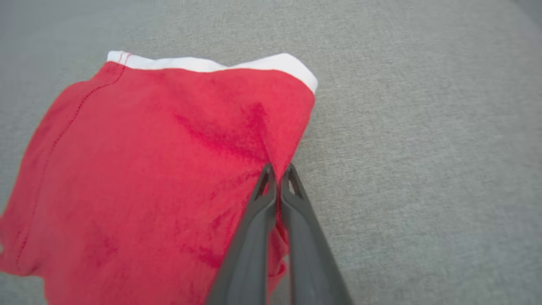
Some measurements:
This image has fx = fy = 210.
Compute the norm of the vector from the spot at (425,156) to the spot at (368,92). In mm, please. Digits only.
64

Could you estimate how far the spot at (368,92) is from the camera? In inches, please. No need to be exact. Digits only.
7

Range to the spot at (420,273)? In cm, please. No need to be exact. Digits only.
12

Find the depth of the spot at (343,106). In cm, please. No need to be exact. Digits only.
17

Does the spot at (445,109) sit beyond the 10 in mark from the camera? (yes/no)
no

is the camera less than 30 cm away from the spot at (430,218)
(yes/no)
yes

